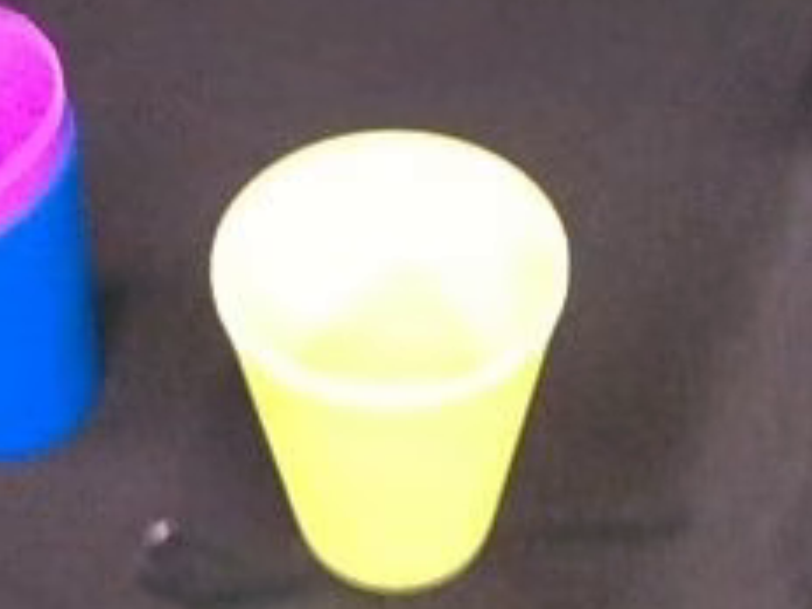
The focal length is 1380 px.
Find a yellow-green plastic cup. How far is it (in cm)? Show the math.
Pixel: (393, 260)
Edge pixels: (305, 535), (431, 134)
Apparent size = sqrt((431 - 305)^2 + (535 - 134)^2) = 420 px
Physical size: about 8.9 cm
Depth = focal length * physical size / apparent size = 1380 * 8.9 / 420 = 29.2 cm
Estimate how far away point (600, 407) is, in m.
0.324
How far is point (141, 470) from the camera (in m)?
0.326
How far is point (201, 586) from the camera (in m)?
0.305
